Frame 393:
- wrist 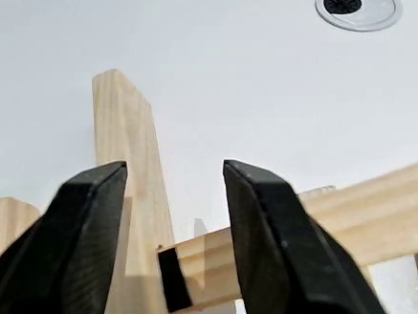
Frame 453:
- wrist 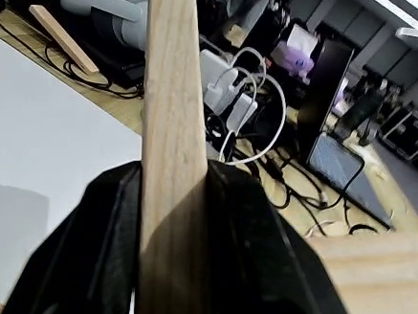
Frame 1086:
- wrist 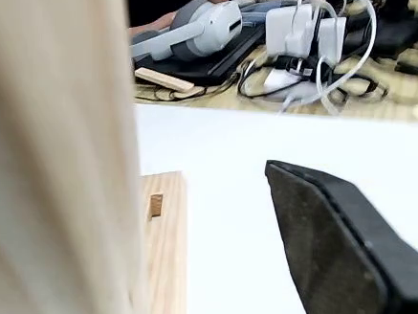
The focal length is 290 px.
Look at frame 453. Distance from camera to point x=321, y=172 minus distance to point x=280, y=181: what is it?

Around 13.1 cm.

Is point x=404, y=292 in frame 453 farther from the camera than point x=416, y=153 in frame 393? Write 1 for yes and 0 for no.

0

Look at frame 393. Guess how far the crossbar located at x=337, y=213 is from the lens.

Around 9.8 cm.

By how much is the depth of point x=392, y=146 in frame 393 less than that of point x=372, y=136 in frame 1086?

19.8 cm.

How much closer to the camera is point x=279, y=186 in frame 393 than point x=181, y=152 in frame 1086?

30.5 cm.

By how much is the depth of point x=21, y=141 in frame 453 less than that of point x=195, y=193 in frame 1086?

6.1 cm.

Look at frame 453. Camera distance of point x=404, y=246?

Around 11.3 cm.

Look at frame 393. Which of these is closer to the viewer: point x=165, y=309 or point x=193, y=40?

Point x=165, y=309.

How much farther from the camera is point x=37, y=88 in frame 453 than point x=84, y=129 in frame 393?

14.5 cm.

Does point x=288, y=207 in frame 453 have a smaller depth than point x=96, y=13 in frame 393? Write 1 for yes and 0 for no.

0

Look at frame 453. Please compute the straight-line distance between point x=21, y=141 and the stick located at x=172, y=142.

Around 22.8 cm.

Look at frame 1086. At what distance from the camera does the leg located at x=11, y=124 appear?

Around 5.9 cm.

